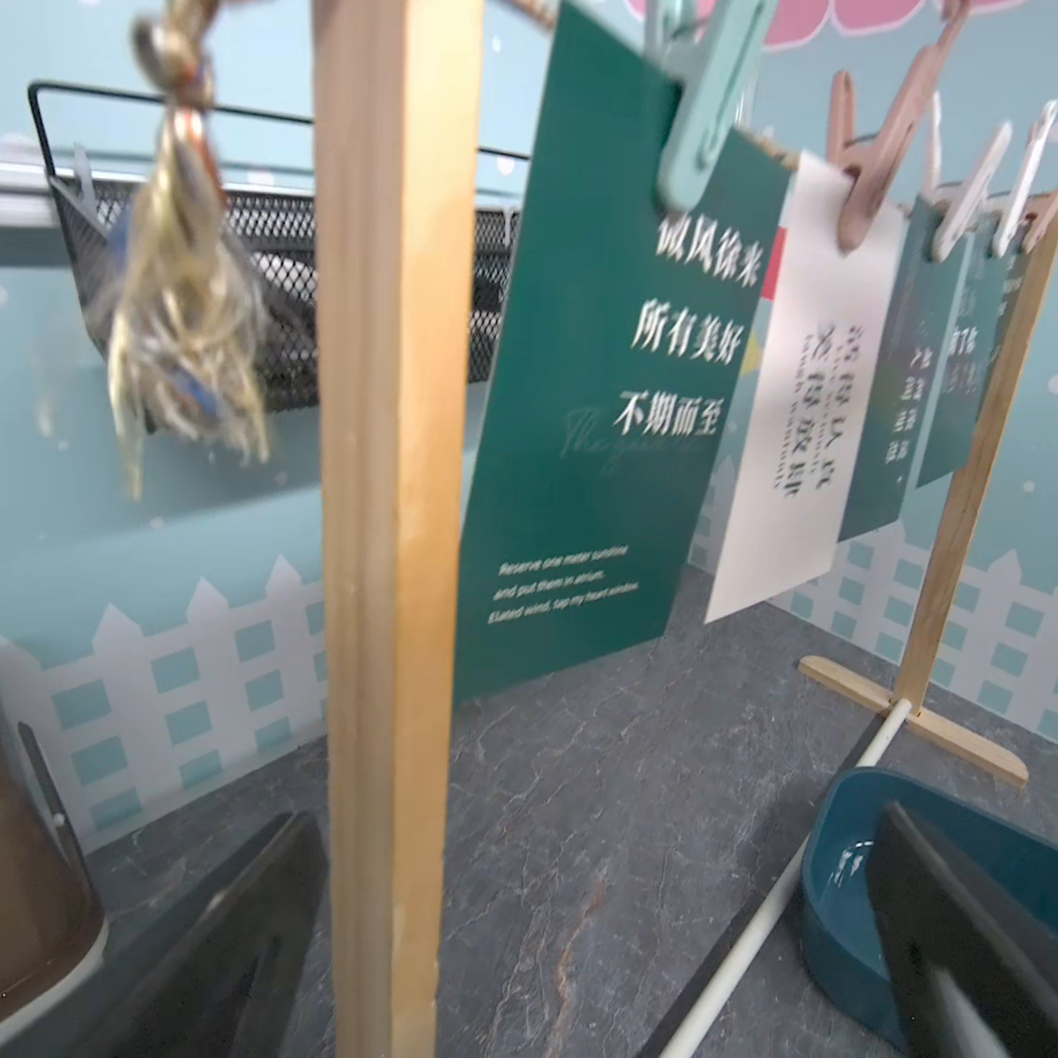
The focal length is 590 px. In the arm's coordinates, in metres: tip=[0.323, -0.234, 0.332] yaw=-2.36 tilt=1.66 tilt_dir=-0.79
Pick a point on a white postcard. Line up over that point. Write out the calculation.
White postcard: pixel (790, 392)
Where the gripper would land: below the picture
Error right in the picture ≈ 0.074 m
Error up in the picture ≈ 0.154 m
Picture right, in the arm's axes = (cos(yaw), sin(yaw)) = (cos(-2.36), sin(-2.36)) = (-0.710, -0.704)
Picture up, in the arm's axes = (-sin(yaw), cos(yaw)) = (0.704, -0.710)
Move = error right × picture right + error up × picture up = 0.074 × (-0.710, -0.704) + 0.154 × (0.704, -0.710) = (0.056, -0.161) m
New position = tip + move = (0.323, -0.234) + (0.056, -0.161) = (0.379, -0.395) m
Length of the move = √(0.056² + (-0.161)²) = 0.170 m
Lined up to begin with (within 0.02 m)? 0.170 ≥ 0.02, so no
